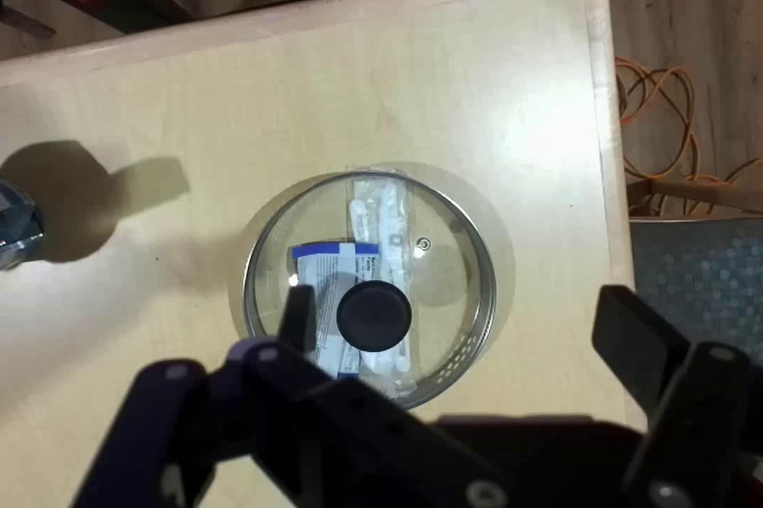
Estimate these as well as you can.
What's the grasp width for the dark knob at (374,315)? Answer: 5.4 cm
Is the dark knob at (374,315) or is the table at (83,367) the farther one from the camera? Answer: the table
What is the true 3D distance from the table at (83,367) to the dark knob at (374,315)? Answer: 27.5 cm
